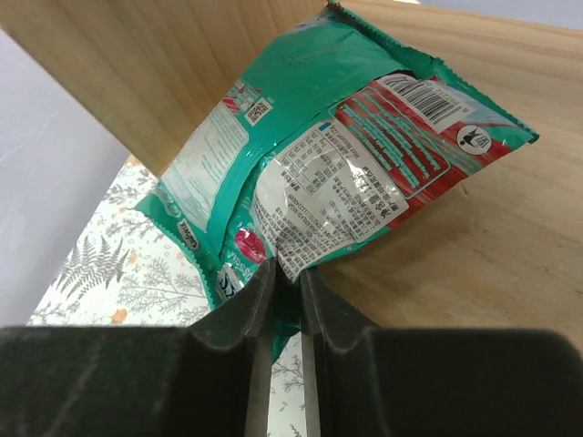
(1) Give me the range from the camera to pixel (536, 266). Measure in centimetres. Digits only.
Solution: 13.7
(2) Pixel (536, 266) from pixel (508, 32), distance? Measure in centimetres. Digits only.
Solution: 14.2
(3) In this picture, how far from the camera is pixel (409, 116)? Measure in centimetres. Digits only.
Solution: 13.3
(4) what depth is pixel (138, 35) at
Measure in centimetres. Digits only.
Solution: 18.3
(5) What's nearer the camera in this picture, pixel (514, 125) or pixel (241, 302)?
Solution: pixel (241, 302)
